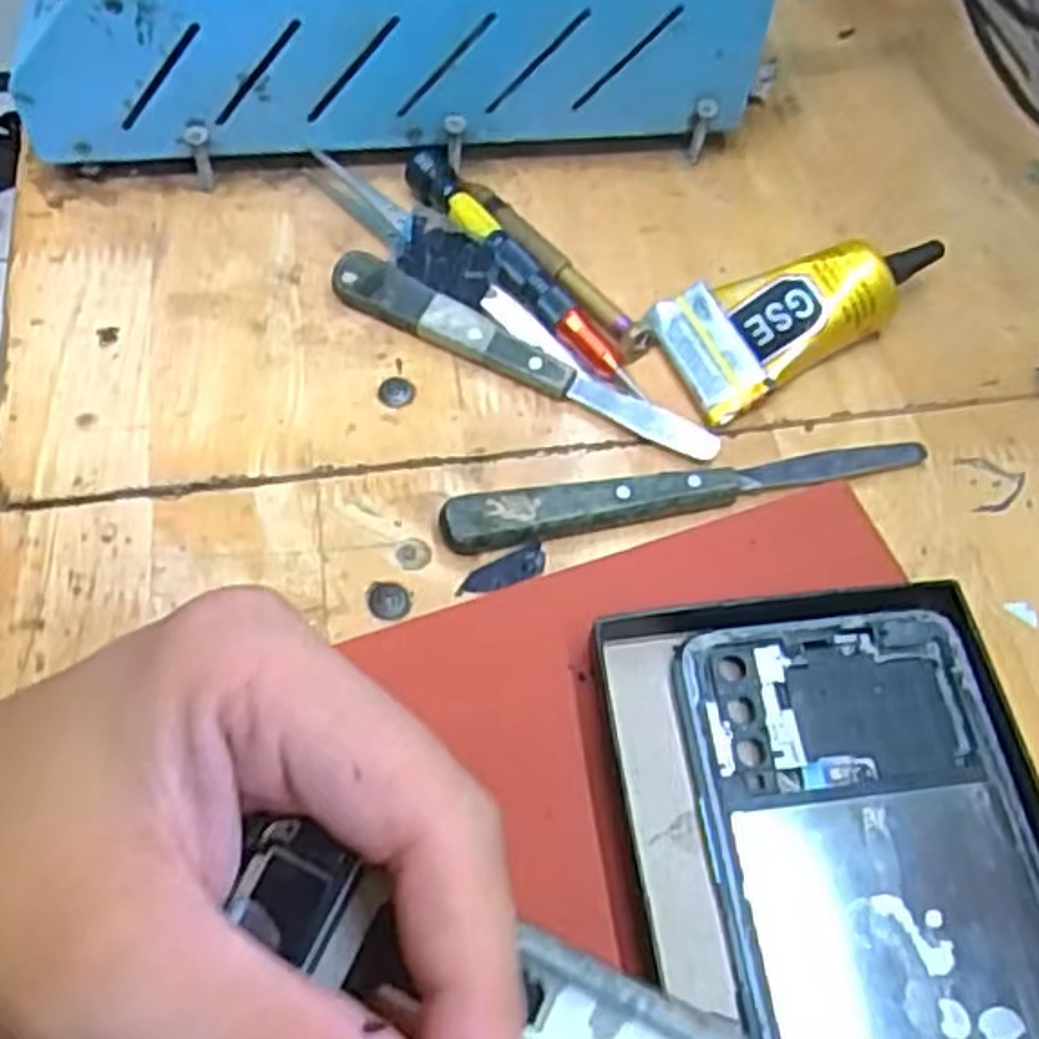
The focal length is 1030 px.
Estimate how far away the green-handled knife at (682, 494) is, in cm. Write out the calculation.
Edge pixels: (437, 525), (921, 464)
Actual size across the view ≈ 14.1 cm
Size in the image = √((921 − 437)² + (525 − 464)²) = 488 px
Distance = focal length × actual size ÷ size in the image = 1030 × 14.1 ÷ 488 = 29.8 cm
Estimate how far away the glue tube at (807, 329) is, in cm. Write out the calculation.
Edge pixels: (688, 393), (940, 240)
Actual size across the view ≈ 9.2 cm
Size in the image = √((940 − 688)² + (393 − 240)²) = 295 px
Distance = focal length × actual size ÷ size in the image = 1030 × 9.2 ÷ 295 = 32.1 cm
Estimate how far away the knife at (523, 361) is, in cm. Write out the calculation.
Edge pixels: (333, 267), (716, 457)
Actual size across the view ≈ 13.2 cm
Size in the image = √((716 − 333)² + (457 − 267)²) = 428 px
Distance = focal length × actual size ÷ size in the image = 1030 × 13.2 ÷ 428 = 31.8 cm
